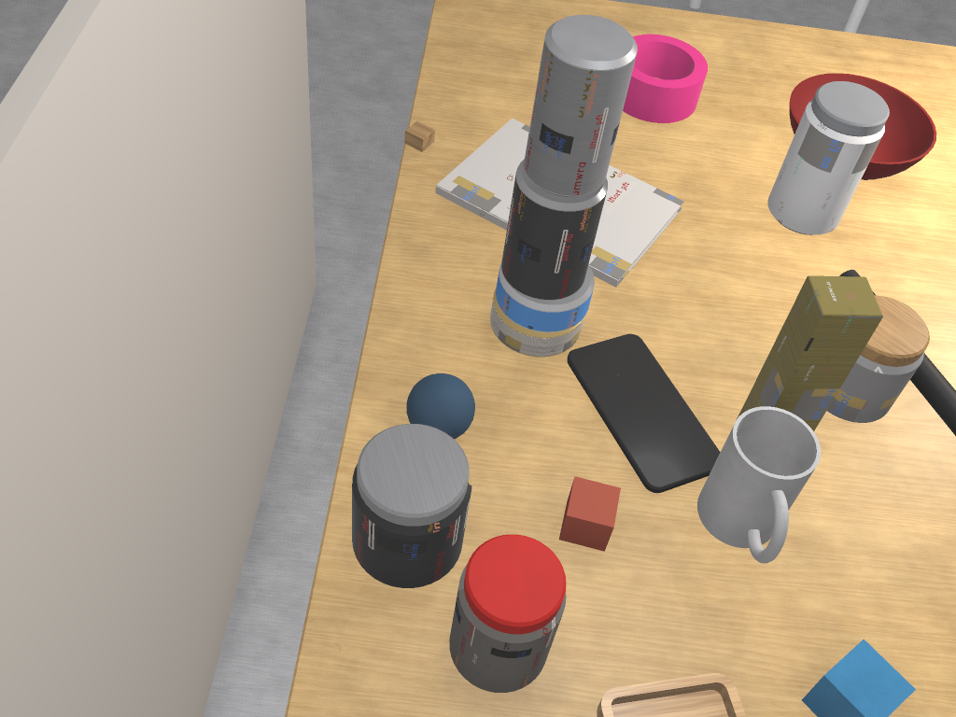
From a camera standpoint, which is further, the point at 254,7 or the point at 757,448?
the point at 254,7

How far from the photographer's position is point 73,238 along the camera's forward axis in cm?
67.5

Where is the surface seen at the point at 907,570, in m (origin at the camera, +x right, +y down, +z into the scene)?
(0.344, 0.170, 0.804)

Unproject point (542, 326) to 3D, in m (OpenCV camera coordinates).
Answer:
(0.056, -0.028, 0.872)

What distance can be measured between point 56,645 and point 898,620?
0.636m

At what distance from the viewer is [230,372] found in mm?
1195

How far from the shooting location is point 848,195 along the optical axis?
1014 millimetres

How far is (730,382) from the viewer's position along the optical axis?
914 mm

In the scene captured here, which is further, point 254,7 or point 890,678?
point 254,7

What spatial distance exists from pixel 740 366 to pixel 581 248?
8.51 inches

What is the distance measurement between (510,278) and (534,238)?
2.41 inches

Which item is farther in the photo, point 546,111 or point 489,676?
point 546,111

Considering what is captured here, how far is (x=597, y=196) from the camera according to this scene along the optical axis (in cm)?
78.6

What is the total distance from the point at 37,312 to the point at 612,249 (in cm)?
55.4

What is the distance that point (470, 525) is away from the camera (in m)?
0.792

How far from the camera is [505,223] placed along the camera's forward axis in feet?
3.312

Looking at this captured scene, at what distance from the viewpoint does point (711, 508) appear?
79.4 centimetres
